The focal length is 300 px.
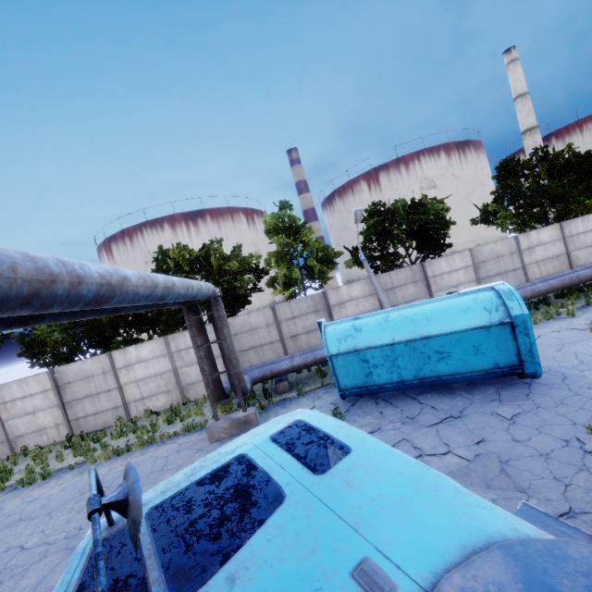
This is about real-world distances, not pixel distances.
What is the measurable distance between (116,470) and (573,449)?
1269cm

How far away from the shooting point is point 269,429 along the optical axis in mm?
2484

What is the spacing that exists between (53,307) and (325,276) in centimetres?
1906

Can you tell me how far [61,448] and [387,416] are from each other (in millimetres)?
15307

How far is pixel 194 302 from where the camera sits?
1027 centimetres

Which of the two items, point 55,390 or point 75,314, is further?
point 55,390

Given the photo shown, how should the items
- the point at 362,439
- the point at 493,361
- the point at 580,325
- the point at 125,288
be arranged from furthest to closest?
the point at 580,325 → the point at 493,361 → the point at 125,288 → the point at 362,439

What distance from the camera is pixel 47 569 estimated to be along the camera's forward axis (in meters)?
6.37

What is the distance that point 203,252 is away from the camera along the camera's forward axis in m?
16.0

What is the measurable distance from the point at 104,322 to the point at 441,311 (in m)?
22.3

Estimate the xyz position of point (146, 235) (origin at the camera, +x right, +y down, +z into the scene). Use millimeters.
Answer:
(-38135, -15467, 75562)

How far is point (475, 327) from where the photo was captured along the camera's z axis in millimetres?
8031

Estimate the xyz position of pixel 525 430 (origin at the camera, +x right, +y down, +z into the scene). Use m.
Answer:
(5.01, 2.93, 6.45)

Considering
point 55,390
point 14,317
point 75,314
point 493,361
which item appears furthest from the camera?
point 55,390

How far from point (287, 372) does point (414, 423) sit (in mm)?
6213

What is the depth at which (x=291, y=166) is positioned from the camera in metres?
76.2

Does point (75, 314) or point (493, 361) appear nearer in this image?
point (75, 314)

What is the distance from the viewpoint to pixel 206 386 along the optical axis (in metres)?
10.3

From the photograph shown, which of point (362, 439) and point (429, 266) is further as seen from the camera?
point (429, 266)

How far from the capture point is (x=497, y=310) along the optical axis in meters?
8.02

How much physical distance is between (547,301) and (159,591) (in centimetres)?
1946

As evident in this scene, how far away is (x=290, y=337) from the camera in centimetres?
1593

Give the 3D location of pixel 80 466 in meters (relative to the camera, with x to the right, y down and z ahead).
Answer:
(-8.29, 6.55, 11.37)
